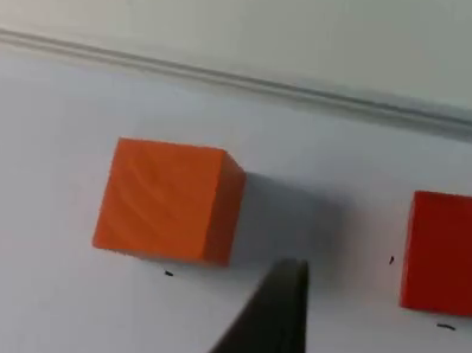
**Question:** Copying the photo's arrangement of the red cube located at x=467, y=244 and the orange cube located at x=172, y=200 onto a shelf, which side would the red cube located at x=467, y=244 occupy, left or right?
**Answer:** right

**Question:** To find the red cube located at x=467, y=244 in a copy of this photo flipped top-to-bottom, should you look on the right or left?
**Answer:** right

